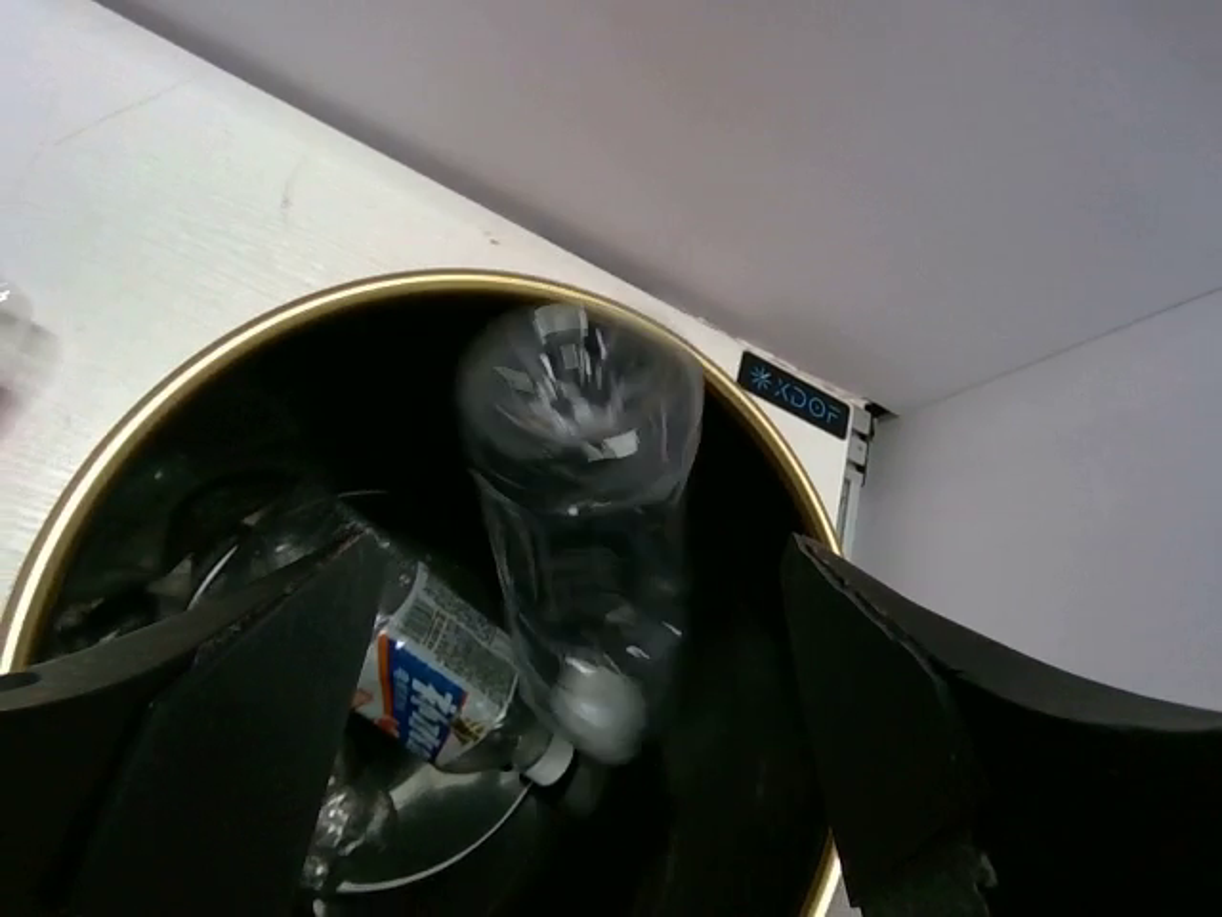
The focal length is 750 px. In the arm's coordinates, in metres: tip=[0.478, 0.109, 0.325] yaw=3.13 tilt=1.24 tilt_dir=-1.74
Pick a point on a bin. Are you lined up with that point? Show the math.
Bin: at (711, 826)
Where the gripper would land if lowered vertically: (367, 657)
Gap right in the picture ≈ 0.093 m
Gap up in the picture ≈ -0.066 m
Picture right, in the arm's axes = (cos(yaw), sin(yaw)) = (cos(3.13), sin(3.13)) = (-1.000, 0.012)
Picture up, in the arm's axes = (-sin(yaw), cos(yaw)) = (-0.012, -1.000)
Move = gap right * picture right + gap up * picture up = 0.093 * (-1.000, 0.012) + (-0.066) * (-0.012, -1.000) = (-0.092, 0.067) m
Goal = tip + move = (0.478, 0.109) + (-0.092, 0.067) = (0.386, 0.176) m
Length of the move = sqrt((-0.092)^2 + 0.067^2) = 0.114 m
Lined up (within 0.02 m)? 0.114 >= 0.02, so no
